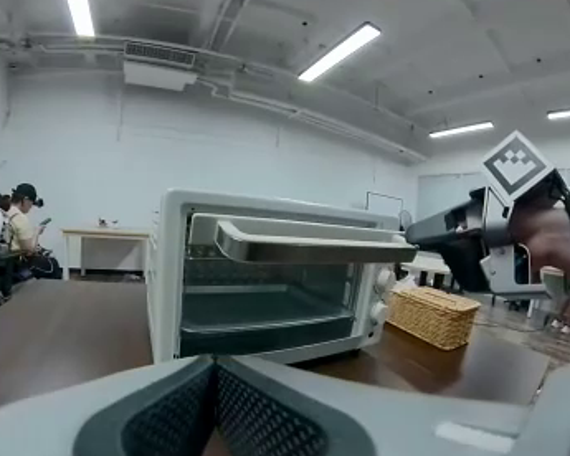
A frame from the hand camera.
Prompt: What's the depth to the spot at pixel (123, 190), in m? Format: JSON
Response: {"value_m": 2.986}

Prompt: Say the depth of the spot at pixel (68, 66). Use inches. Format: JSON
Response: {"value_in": 94.1}

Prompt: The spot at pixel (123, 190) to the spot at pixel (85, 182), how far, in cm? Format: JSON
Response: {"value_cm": 56.4}

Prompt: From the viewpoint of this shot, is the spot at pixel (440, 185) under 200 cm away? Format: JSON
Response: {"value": false}

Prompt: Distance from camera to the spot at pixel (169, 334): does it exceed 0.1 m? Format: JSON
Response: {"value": true}

